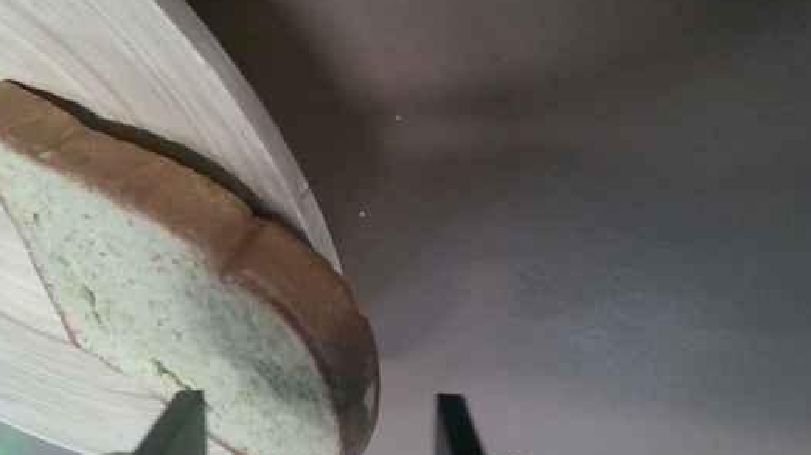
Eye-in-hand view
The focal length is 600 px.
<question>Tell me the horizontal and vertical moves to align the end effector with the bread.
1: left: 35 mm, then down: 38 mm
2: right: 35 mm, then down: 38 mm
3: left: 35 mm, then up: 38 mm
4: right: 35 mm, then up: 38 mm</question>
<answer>3: left: 35 mm, then up: 38 mm</answer>
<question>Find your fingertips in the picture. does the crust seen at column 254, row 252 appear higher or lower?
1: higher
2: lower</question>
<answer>1: higher</answer>
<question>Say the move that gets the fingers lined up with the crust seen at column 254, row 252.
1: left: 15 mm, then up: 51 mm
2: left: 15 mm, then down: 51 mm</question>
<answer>1: left: 15 mm, then up: 51 mm</answer>
